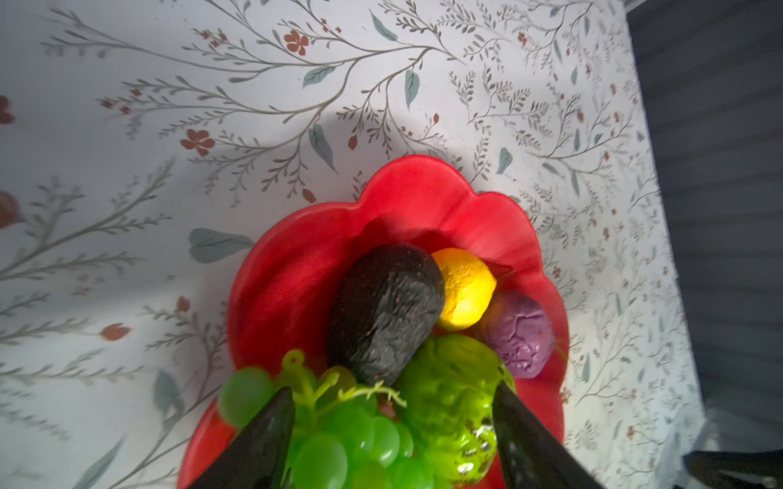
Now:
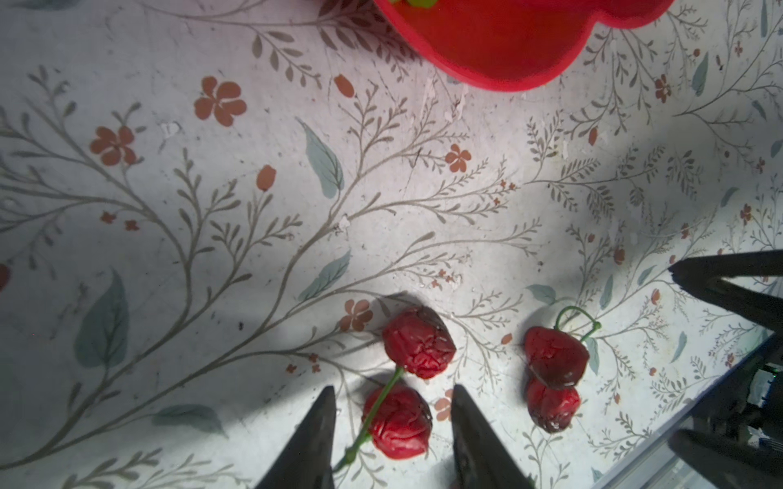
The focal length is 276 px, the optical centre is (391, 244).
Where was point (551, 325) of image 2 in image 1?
out of view
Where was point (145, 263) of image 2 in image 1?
out of view
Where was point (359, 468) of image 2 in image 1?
out of view
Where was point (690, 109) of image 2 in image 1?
[583, 393]
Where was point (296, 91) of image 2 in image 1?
out of view
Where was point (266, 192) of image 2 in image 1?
out of view
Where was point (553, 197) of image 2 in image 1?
out of view
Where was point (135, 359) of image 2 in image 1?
out of view
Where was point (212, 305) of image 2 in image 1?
out of view
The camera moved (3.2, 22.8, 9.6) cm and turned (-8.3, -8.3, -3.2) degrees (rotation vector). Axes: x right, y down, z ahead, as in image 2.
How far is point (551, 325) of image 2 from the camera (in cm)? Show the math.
Match in image 1: out of view, so can't triangulate
Estimated depth ≈ 17.3 cm
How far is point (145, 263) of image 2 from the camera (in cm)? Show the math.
Match in image 1: out of view, so can't triangulate
Estimated depth ≈ 9.7 cm
